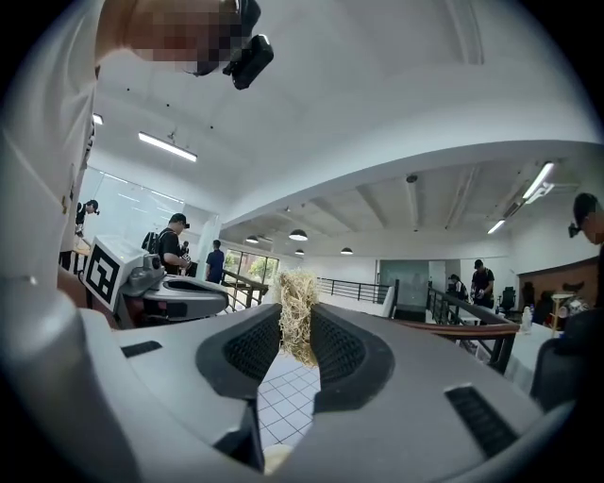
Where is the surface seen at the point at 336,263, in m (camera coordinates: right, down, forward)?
(1.878, 1.324, 6.853)

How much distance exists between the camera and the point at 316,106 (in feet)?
5.965

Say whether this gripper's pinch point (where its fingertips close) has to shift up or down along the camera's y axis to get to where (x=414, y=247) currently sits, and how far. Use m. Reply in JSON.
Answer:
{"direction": "down", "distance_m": 0.381}

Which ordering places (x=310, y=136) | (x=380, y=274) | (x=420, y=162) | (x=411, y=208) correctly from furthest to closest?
(x=380, y=274) > (x=411, y=208) > (x=310, y=136) > (x=420, y=162)

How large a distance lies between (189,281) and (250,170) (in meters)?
3.716

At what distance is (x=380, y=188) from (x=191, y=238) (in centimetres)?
688.6

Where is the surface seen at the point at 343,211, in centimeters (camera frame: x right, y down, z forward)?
(168.4, -93.1, 509.7)

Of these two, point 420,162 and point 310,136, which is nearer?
point 420,162

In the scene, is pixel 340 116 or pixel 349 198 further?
pixel 349 198

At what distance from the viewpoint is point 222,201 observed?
3563 mm

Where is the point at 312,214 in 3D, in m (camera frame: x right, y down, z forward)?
(0.553, -0.857, 5.410)

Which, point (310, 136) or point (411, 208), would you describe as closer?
point (310, 136)

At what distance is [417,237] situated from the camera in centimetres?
479.9

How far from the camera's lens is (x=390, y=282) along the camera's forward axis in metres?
5.494

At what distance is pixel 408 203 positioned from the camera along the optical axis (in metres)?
3.724

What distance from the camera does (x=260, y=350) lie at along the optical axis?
0.073 meters

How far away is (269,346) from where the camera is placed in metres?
0.082

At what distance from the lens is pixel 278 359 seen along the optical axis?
2.053ft

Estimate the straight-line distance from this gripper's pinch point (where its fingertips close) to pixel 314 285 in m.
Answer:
0.025

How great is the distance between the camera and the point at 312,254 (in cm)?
770.9

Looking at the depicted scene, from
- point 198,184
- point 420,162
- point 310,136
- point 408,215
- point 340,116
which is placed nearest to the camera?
point 420,162

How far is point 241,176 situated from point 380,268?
259.65 inches

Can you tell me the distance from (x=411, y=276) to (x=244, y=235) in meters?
7.470

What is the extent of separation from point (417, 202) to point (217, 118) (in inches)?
215.56

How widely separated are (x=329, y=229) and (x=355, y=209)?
77.94 inches

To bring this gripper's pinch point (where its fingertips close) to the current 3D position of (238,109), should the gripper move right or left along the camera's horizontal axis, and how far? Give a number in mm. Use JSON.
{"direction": "left", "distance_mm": 1080}

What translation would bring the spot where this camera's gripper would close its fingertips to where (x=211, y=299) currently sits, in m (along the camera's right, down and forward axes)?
(-0.098, 0.023, 0.043)
